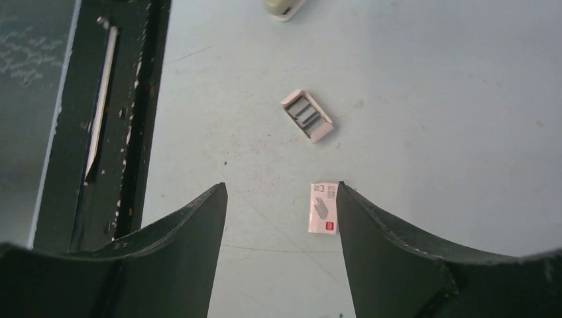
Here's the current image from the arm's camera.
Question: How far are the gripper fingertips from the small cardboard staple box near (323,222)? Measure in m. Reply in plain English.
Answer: Straight-line range from the fingertips to the small cardboard staple box near (323,222): 0.168 meters.

